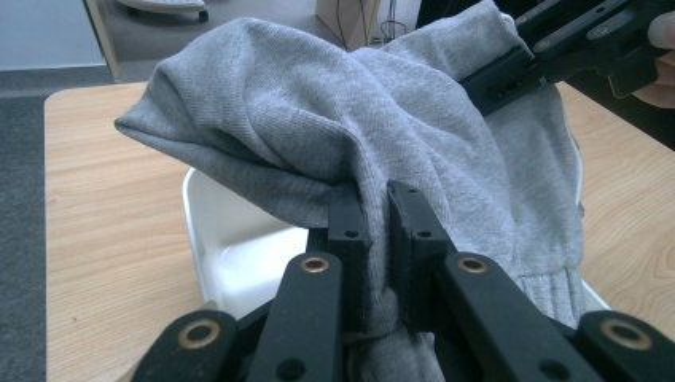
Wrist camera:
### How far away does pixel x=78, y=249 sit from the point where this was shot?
26.8 centimeters from the camera.

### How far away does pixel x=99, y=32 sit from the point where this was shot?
123.2 centimeters from the camera.

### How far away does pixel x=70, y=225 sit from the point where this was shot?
28.0 centimeters from the camera.

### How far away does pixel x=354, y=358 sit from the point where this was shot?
8.8 centimeters from the camera.

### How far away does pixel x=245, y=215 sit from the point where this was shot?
28.2 centimeters from the camera.

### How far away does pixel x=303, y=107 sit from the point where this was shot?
10.9 centimeters from the camera.

